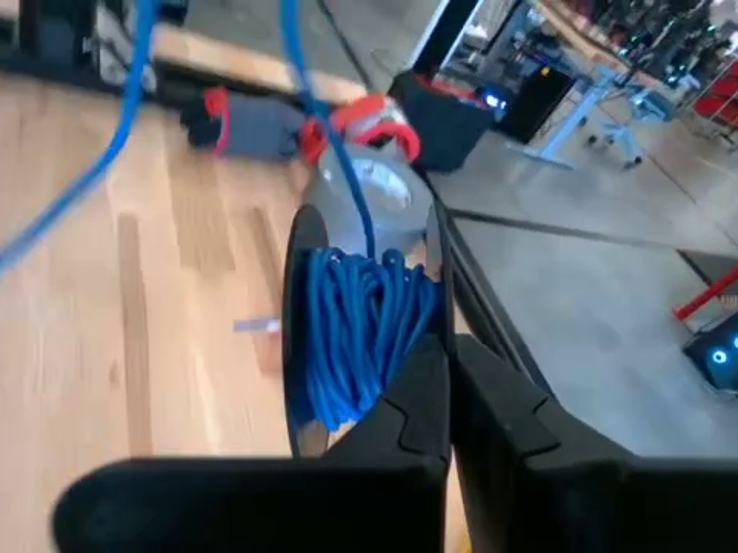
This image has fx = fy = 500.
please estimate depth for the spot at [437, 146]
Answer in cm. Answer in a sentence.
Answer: The spot at [437, 146] is at a depth of 248.4 centimeters.
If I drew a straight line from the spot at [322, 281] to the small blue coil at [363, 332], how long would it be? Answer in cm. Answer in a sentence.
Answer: Taking depth into account, the spot at [322, 281] and the small blue coil at [363, 332] are 1.7 centimeters apart.
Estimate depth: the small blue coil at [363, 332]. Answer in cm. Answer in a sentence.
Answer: The estimated depth of the small blue coil at [363, 332] from the camera is 12.1 centimeters.
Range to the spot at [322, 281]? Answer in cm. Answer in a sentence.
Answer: The spot at [322, 281] is at a depth of 12.7 centimeters.
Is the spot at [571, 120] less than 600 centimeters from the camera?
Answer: yes
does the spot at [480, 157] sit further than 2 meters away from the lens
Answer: yes
